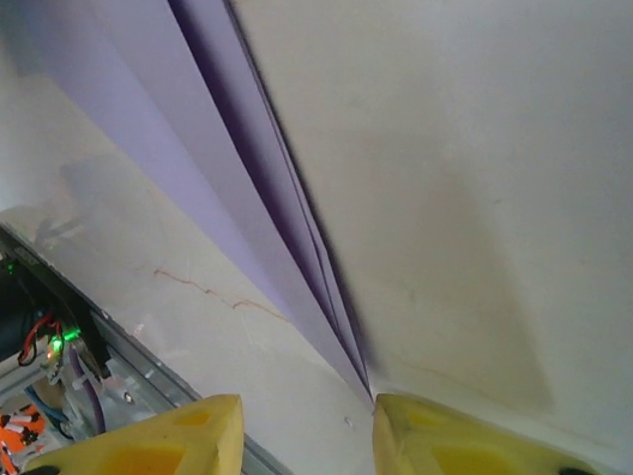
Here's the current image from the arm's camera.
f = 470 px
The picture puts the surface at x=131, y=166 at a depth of 13 cm.
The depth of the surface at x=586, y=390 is 6 cm.
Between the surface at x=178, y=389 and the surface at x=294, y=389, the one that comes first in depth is the surface at x=294, y=389.
